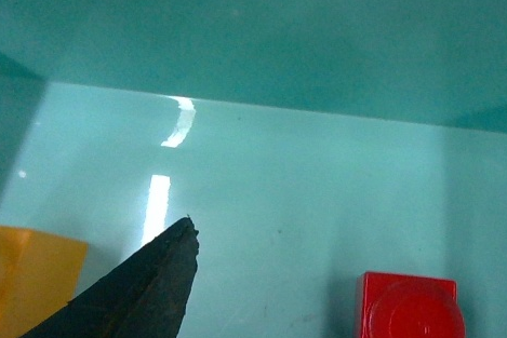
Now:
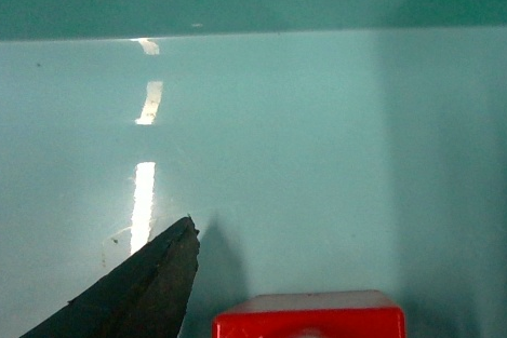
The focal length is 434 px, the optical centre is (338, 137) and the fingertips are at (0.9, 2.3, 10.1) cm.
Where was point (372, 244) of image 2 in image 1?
[430, 257]
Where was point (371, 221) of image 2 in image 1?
[431, 243]
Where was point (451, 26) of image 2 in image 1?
[488, 130]
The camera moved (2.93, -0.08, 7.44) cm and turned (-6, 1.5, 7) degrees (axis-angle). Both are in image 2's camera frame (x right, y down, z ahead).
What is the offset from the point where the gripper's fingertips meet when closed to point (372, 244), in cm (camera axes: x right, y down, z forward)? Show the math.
In image 1: (430, 257)
Lens distortion: small
Without the rotation = (430, 257) rotated by (6, -1.5, -7) degrees = (427, 198)
Disparity in x = 427 - 372 = 55 px
Pixels from centre = 427 - 338 = 89 px
Depth = (focal length · move right - pixels from centre · move ahead) / disparity = (434 · 2.93 - 89 · 7.44) / 55 = (1271.62 - 662.16) / 55 = 609.46 / 55 = 11.1 cm
Right of the camera = (x - centre x) · depth / focal length = (372 - 338) · 11.1 / 434 = 0.9 cm
Down from the camera = (y - centre y) · depth / focal length = (244 - 137) · 11.1 / 434 = 2.7 cm
From the fingertips = (right, down, depth) - fingertips = (0.9, 2.7, 11.1) - (0.9, 2.3, 10.1) = (0.0, 0.4, 1.0) cm
Would closing now pinch that exact spot? maybe
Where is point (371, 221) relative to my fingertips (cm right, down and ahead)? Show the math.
In image 1: (431, 243)
Lens distortion: small
Without the rotation = (431, 243) rotated by (6, -1.5, -7) degrees = (427, 184)
Disparity in x = 427 - 371 = 56 px
Pixels from centre = 427 - 338 = 89 px
Depth = (focal length · move right - pixels from centre · move ahead) / disparity = (434 · 2.93 - 89 · 7.44) / 56 = (1271.62 - 662.16) / 56 = 609.46 / 56 = 10.9 cm
Right of the camera = (x - centre x) · depth / focal length = (371 - 338) · 10.9 / 434 = 0.8 cm
Down from the camera = (y - centre y) · depth / focal length = (221 - 137) · 10.9 / 434 = 2.1 cm
From the fingertips = (right, down, depth) - fingertips = (0.8, 2.1, 10.9) - (0.9, 2.3, 10.1) = (-0.1, -0.2, 0.8) cm
Would closing now pinch that exact spot? maybe
